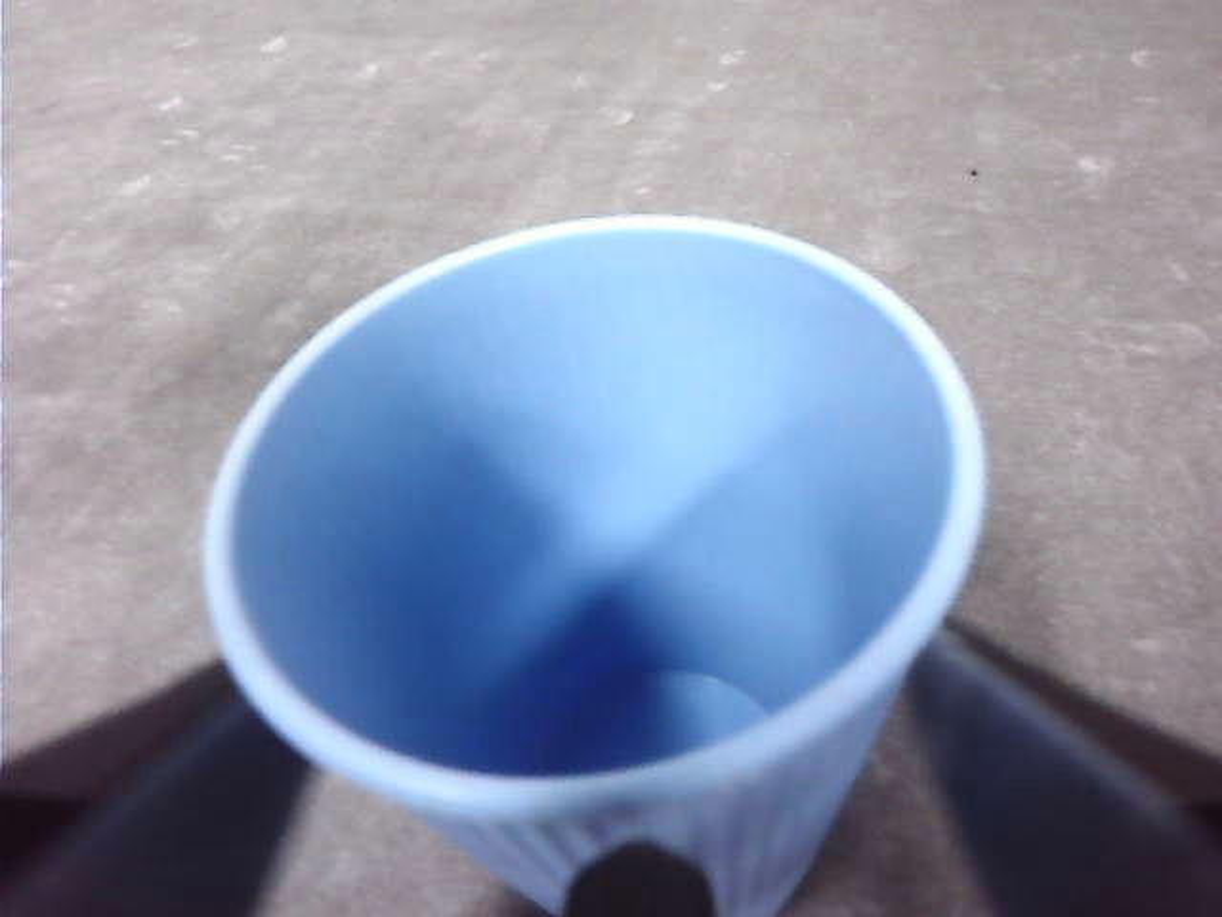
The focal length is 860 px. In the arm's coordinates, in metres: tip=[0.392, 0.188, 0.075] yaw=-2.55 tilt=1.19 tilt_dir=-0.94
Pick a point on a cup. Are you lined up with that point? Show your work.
Cup: at (592, 516)
Going straight down, the gripper lands at: (645, 770)
Error right in the picture ≈ -0.005 m
Error up in the picture ≈ 0.019 m
Picture right, in the arm's axes = (cos(yaw), sin(yaw)) = (cos(-2.55), sin(-2.55)) = (-0.830, -0.558)
Picture up, in the arm's axes = (-sin(yaw), cos(yaw)) = (0.558, -0.830)
Move = error right · picture right + error up · picture up = -0.005 · (-0.830, -0.558) + 0.019 · (0.558, -0.830) = (0.015, -0.013) m
Goal = tip + move = (0.392, 0.188) + (0.015, -0.013) = (0.407, 0.175) m
Length of the move = √(0.015² + (-0.013)²) = 0.01985 m
Lined up (within 0.02 m)? 0.01985 < 0.02, so yes
